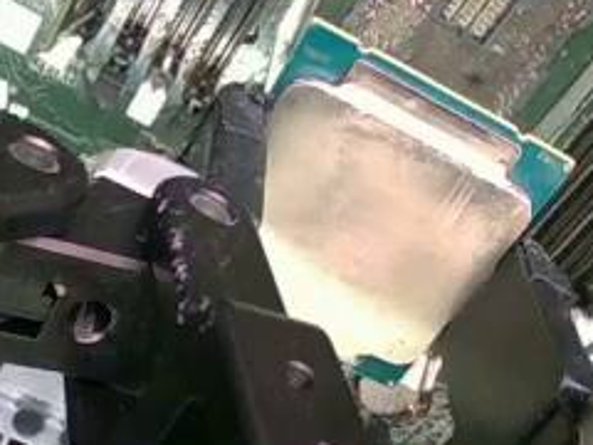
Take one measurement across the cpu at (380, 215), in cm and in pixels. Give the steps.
Actual span ~ 4.0 cm
Edges: (265, 147), (484, 276)
Span in the image = sqrt((484 - 265)**2 + (276 - 147)**2) = 254 px
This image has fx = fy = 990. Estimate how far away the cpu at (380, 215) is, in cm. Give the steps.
Distance from the camera = focal length * actual span / span in the image = 990 * 4.0 / 254 = 15.6 cm
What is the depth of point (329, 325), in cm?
15.9
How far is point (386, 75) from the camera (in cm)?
13.8
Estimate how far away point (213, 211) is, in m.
0.111
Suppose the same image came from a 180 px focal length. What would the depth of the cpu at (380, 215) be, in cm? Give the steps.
Distance from the camera = focal length * actual span / span in the image = 180 * 4.0 / 254 = 2.8 cm
